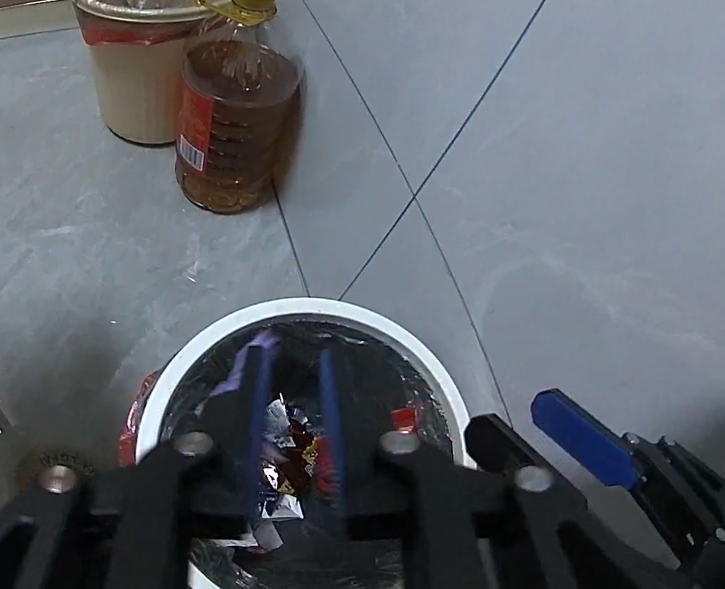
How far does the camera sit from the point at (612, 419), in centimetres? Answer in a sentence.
From where the picture was taken, the point at (612, 419) is about 23 cm away.
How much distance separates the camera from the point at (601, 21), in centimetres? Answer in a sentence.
The point at (601, 21) is at a depth of 18 cm.
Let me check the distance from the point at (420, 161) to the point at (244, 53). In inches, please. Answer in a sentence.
The point at (420, 161) and the point at (244, 53) sit about 12 in from each other.
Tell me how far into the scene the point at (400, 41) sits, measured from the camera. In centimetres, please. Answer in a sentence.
The camera sees the point at (400, 41) at a depth of 33 cm.
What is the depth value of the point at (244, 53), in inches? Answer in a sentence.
The point at (244, 53) has a depth from the camera of 19 in.
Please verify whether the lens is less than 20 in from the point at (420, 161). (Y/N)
Y
